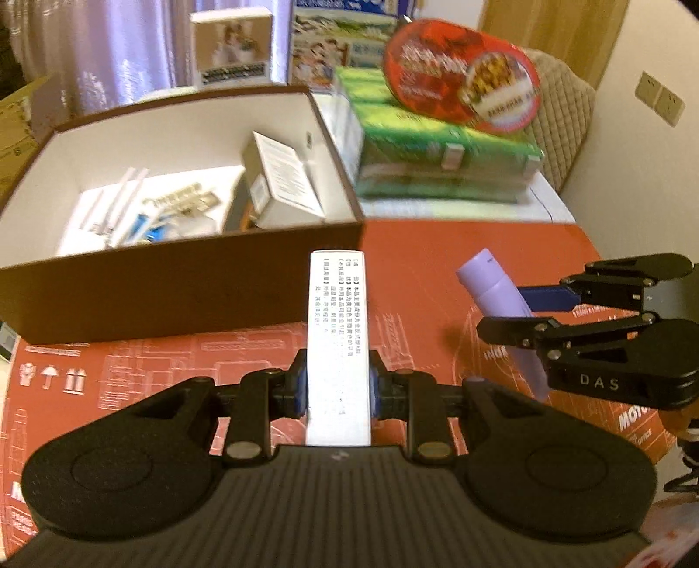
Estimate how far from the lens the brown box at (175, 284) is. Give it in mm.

approx. 204 mm

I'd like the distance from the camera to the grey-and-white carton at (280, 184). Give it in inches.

approx. 12.0 in

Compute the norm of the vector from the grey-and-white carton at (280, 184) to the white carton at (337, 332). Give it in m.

approx. 0.212 m

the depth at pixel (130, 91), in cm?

approx. 115.5 cm

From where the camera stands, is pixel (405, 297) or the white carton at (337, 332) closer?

the white carton at (337, 332)

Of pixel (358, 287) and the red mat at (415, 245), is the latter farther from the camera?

yes

